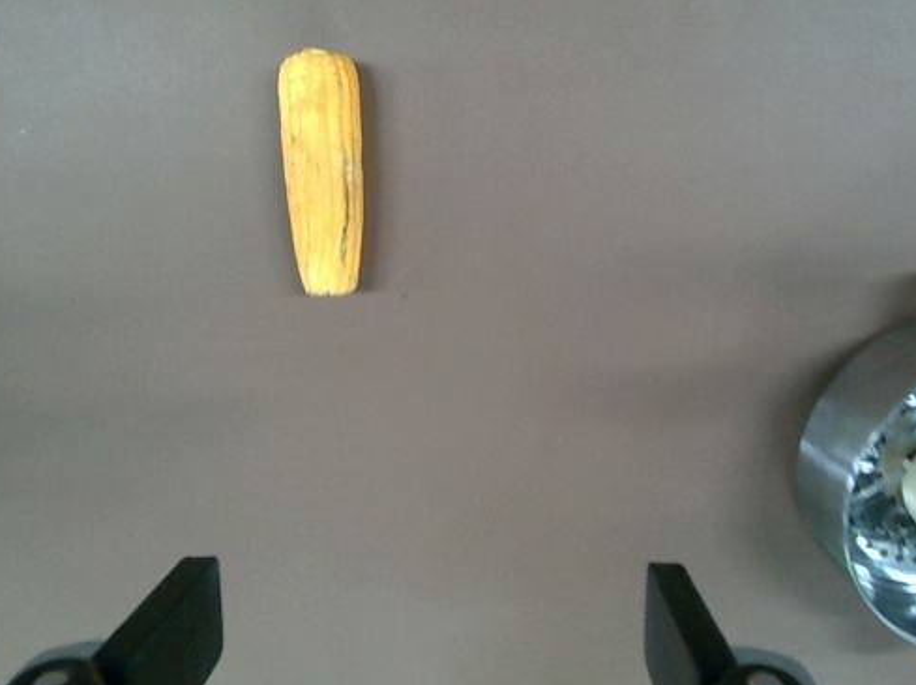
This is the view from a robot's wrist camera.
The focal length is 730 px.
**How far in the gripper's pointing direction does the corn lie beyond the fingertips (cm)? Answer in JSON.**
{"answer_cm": 30.4}

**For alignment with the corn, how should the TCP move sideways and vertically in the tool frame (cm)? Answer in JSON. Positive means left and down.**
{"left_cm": 9.1, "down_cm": -11.4}

